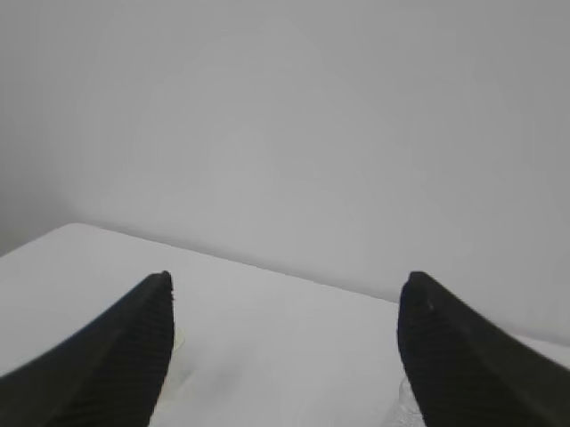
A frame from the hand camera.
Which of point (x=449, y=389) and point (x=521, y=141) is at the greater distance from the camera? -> Point (x=521, y=141).
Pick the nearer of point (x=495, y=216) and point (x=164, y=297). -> Point (x=164, y=297).
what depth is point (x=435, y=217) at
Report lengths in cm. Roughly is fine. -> 63 centimeters.
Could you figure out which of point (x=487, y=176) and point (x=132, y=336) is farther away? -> Point (x=487, y=176).
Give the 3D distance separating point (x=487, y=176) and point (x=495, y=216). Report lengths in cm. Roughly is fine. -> 6 centimeters.
